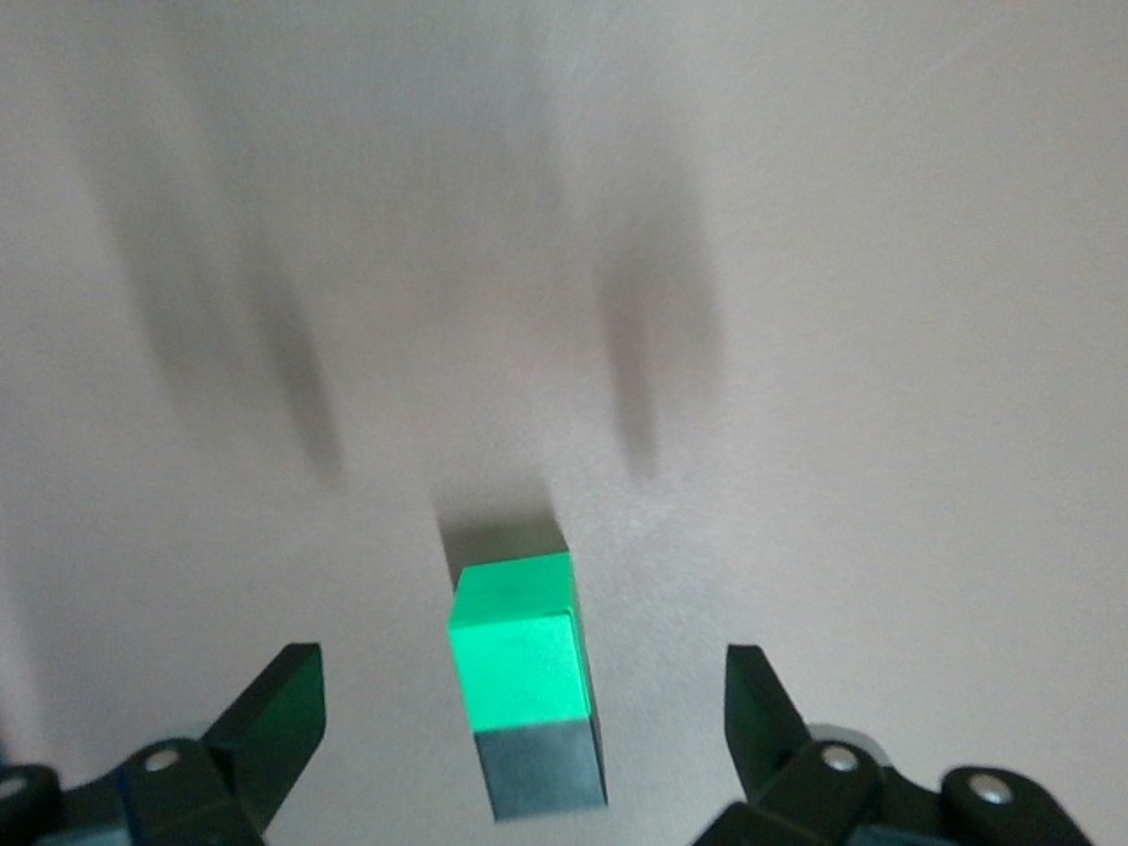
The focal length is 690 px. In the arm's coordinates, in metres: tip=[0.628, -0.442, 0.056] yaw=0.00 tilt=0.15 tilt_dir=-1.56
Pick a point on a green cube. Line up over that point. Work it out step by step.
Green cube: pixel (515, 644)
Going straight down, the gripper lands at: (526, 688)
Offset right in the image: about -0.002 m
Offset up in the image: about 0.013 m
Image right, in the arm's axes = (cos(yaw), sin(yaw)) = (cos(0.00), sin(0.00)) = (1.000, 0.000)
Image up, in the arm's axes = (-sin(yaw), cos(yaw)) = (0.000, 1.000)
Move = offset right * image right + offset up * image up = -0.002 * (1.000, 0.000) + 0.013 * (0.000, 1.000) = (-0.002, 0.013) m
New position = tip + move = (0.628, -0.442) + (-0.002, 0.013) = (0.626, -0.429) m
Length of the move = sqrt((-0.002)^2 + 0.013^2) = 0.013 m
Lined up before moving (within 0.02 m)? 0.013 < 0.02, so yes
